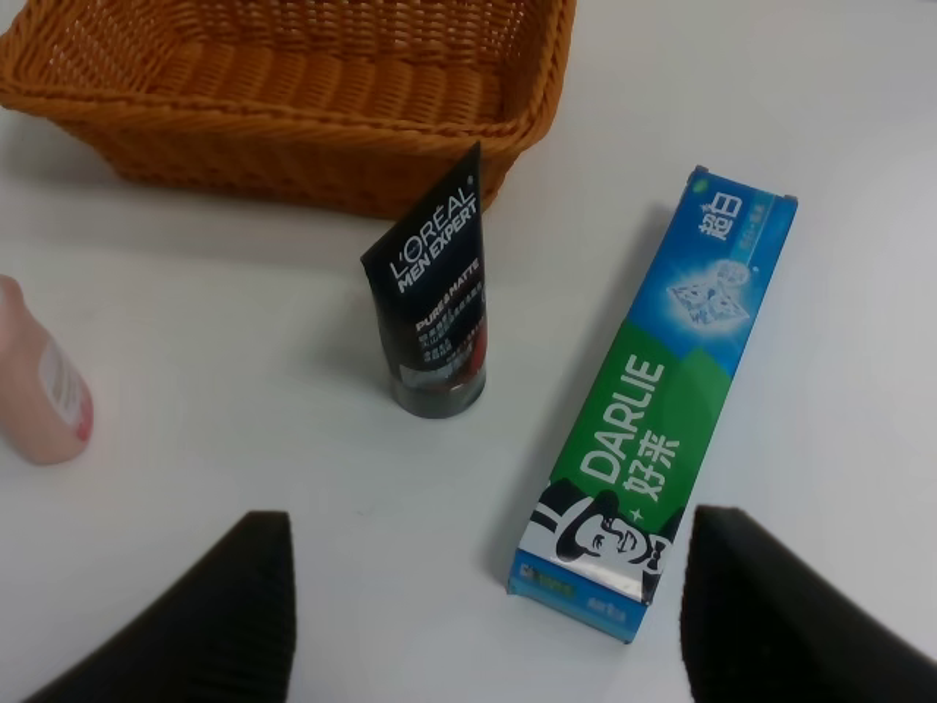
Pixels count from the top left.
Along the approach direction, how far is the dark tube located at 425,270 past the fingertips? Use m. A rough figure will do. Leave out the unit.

0.24

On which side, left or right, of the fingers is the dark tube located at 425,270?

left

